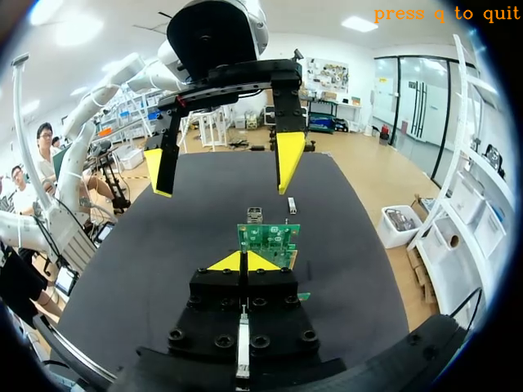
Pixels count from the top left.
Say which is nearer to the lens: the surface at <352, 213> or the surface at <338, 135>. The surface at <352, 213>
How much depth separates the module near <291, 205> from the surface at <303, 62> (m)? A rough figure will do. About 2.54 meters
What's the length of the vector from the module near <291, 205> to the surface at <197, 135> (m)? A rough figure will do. About 3.49 meters
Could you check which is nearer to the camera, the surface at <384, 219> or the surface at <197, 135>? The surface at <384, 219>
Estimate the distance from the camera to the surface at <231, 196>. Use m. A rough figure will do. About 0.46 meters
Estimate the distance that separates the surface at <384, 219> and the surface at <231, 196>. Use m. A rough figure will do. About 1.28 meters
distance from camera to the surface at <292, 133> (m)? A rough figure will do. About 0.10 meters
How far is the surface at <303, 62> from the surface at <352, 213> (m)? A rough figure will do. About 4.02 meters
